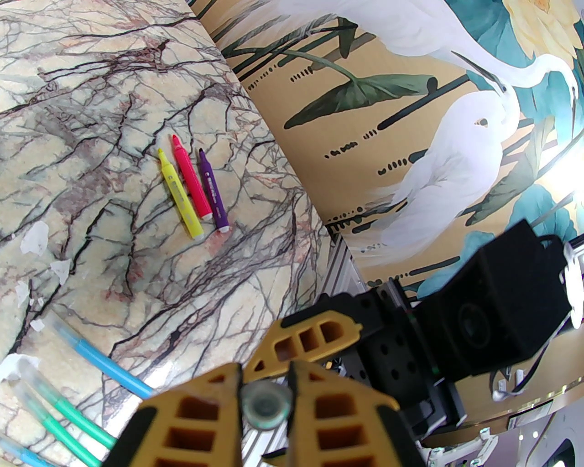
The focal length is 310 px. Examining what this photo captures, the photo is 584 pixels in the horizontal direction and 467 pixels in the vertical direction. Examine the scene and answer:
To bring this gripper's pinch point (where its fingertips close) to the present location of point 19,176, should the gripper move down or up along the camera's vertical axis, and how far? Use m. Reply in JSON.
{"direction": "up", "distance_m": 0.089}

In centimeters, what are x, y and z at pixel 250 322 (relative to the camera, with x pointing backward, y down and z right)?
(-39.3, 13.1, -1.9)

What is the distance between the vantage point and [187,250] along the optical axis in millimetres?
351

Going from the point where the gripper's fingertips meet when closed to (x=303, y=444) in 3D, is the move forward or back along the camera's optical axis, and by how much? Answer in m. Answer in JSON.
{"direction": "back", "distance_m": 0.043}

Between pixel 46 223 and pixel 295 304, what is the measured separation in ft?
1.270

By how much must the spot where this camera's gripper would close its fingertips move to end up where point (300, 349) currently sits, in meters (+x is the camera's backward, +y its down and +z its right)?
(-0.038, 0.011, 0.021)

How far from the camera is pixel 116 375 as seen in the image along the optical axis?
0.217 m

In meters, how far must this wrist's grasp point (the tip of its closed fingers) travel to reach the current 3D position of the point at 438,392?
0.097

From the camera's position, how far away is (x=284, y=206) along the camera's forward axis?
562 mm

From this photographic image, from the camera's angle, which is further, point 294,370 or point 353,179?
point 353,179

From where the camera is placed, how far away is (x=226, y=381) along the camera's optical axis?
76 mm

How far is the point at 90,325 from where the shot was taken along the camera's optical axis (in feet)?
0.741

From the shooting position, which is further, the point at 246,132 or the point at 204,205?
the point at 246,132

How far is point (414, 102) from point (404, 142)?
0.311 ft

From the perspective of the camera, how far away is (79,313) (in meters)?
0.221

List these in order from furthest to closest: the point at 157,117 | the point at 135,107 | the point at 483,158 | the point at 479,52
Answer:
the point at 483,158, the point at 479,52, the point at 157,117, the point at 135,107

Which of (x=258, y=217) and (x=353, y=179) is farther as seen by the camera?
(x=353, y=179)

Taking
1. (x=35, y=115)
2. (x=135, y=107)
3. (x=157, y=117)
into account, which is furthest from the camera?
(x=157, y=117)

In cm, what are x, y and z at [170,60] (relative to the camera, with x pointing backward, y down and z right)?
(-43.0, -26.9, -15.6)

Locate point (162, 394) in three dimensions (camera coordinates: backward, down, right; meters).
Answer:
(-0.066, 0.044, -0.026)

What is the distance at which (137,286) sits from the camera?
0.922 feet

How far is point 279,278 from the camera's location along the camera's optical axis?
478 millimetres

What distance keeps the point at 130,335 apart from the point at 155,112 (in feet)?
0.933

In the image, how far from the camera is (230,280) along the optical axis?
0.392 meters

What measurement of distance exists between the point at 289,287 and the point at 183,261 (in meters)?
0.210

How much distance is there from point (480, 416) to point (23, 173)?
140.37 inches

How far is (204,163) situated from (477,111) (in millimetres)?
562
